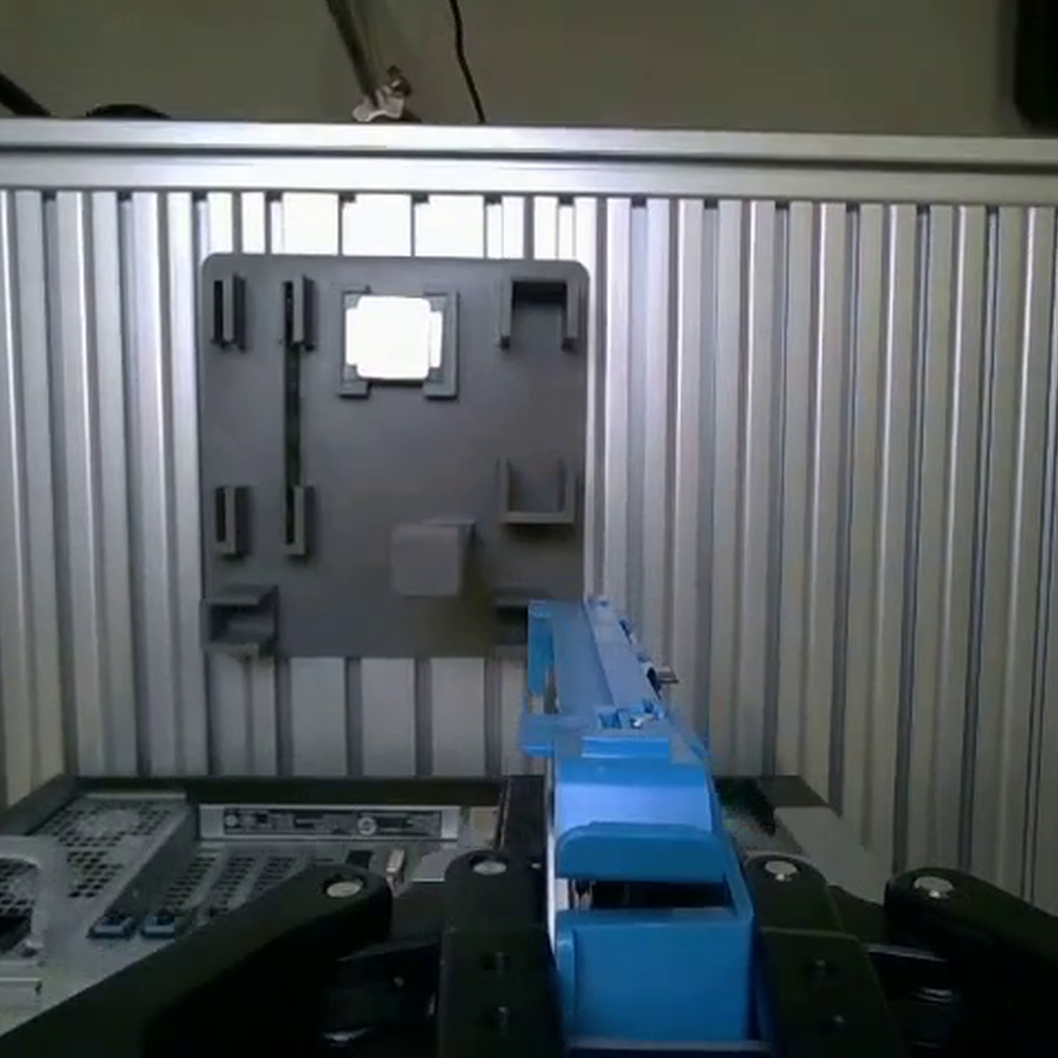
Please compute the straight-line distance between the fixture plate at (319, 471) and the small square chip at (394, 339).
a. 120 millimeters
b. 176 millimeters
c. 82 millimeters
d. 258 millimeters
c
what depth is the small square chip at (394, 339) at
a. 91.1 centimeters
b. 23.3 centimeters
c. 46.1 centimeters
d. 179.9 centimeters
c
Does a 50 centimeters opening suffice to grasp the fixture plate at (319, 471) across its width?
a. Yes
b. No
a
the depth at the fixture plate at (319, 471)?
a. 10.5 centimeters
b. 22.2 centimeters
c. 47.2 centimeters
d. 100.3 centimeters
c
